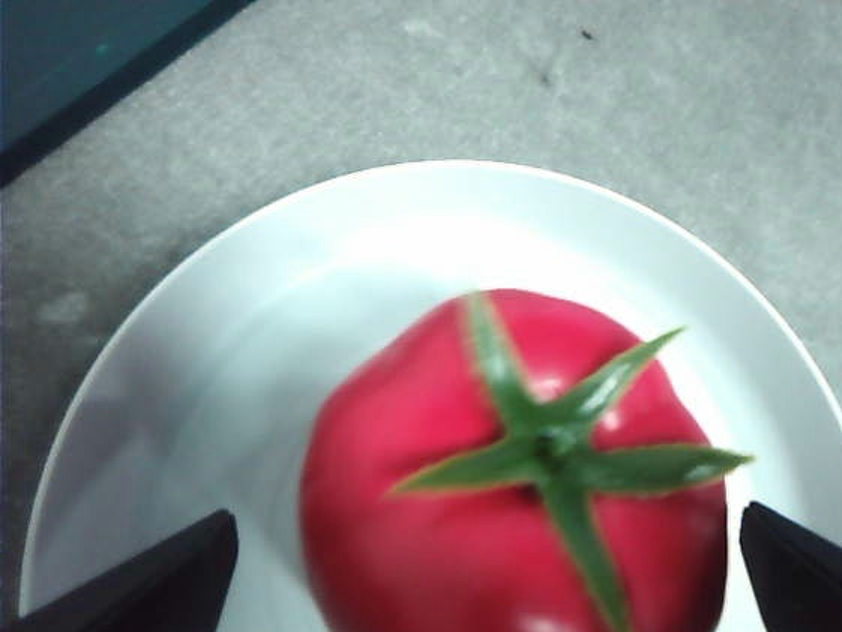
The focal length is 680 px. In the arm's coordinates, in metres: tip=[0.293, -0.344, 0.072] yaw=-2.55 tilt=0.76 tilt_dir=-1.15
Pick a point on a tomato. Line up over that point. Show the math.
Tomato: pixel (512, 512)
Going straight down, the gripper lands at: (497, 524)
Error right in the picture: about -0.002 m
Error up in the picture: about -0.002 m
Picture right, in the arm's axes = (cos(yaw), sin(yaw)) = (cos(-2.55), sin(-2.55)) = (-0.830, -0.558)
Picture up, in the arm's axes = (-sin(yaw), cos(yaw)) = (0.558, -0.830)
Move = error right * picture right + error up * picture up = -0.002 * (-0.830, -0.558) + (-0.002) * (0.558, -0.830) = (0.001, 0.003) m
Goal = tip + move = (0.293, -0.344) + (0.001, 0.003) = (0.294, -0.341) m
Length of the move = sqrt(0.001^2 + 0.003^2) = 0.003 m
Lined up before the move (within 0.02 m)? 0.003 < 0.02, so yes
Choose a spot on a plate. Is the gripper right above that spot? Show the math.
Plate: pixel (225, 344)
Going straight down, the gripper lands at: (497, 524)
Error right in the picture: about -0.059 m
Error up in the picture: about 0.047 m
Picture right, in the arm's axes = (cos(yaw), sin(yaw)) = (cos(-2.55), sin(-2.55)) = (-0.830, -0.558)
Picture up, in the arm's axes = (-sin(yaw), cos(yaw)) = (0.558, -0.830)
Move = error right * picture right + error up * picture up = -0.059 * (-0.830, -0.558) + 0.047 * (0.558, -0.830) = (0.075, -0.006) m
Goal = tip + move = (0.293, -0.344) + (0.075, -0.006) = (0.368, -0.350) m
Length of the move = sqrt(0.075^2 + (-0.006)^2) = 0.075 m
Lined up (within 0.02 m)? 0.075 >= 0.02, so no
